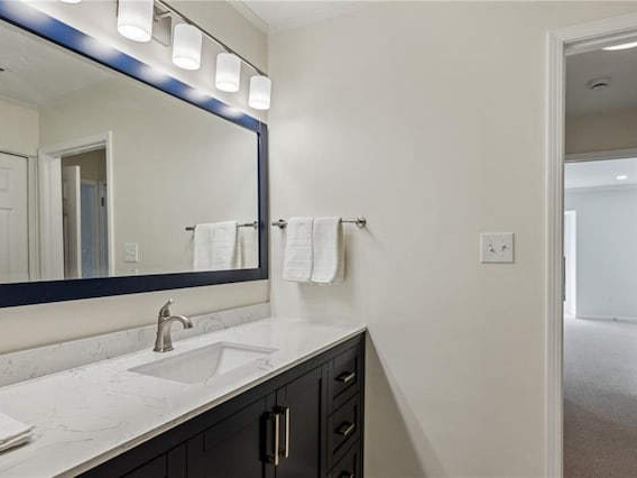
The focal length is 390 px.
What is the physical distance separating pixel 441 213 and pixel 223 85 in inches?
43.0

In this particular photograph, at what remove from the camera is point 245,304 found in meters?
1.92

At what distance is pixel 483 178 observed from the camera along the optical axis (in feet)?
5.12

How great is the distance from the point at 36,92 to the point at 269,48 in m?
1.22

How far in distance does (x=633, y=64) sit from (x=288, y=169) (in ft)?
7.23

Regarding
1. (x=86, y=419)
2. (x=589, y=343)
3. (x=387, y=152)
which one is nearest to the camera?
(x=86, y=419)

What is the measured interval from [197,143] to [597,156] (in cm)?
310

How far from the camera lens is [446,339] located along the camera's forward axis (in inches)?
64.0

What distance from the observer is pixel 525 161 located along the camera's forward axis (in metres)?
1.49

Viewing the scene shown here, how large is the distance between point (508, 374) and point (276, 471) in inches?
37.7

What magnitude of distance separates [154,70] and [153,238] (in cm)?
63

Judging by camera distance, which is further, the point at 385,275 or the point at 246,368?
the point at 385,275

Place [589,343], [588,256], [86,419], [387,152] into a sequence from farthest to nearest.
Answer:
[588,256] → [589,343] → [387,152] → [86,419]

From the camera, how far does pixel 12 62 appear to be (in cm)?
111

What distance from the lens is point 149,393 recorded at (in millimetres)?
984

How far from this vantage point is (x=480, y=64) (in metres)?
1.58

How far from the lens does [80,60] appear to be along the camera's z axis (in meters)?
1.27

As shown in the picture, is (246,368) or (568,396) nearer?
(246,368)

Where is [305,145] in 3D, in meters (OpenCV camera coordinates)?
(-0.06, -0.47, 1.96)

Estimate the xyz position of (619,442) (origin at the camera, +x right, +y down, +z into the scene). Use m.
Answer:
(1.87, 1.26, 2.34)

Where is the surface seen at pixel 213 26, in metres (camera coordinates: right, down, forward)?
(-0.46, -0.94, 1.75)

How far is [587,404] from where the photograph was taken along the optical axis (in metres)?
2.90
